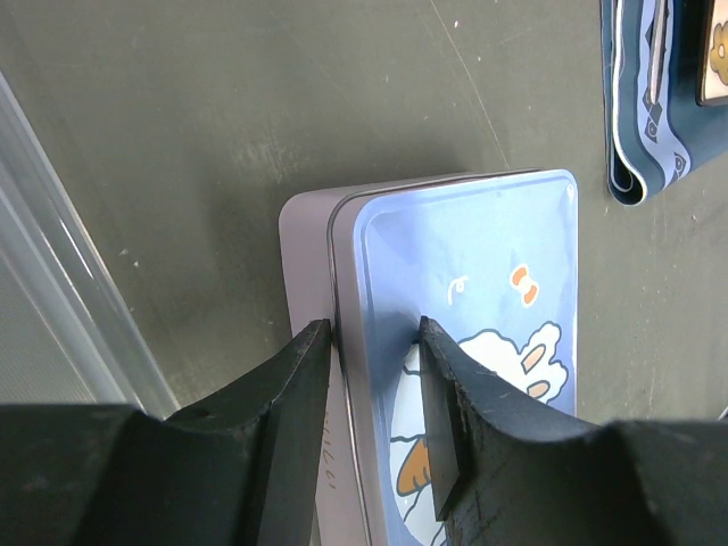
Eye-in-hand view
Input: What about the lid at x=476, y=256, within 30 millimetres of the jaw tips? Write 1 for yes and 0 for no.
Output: 0
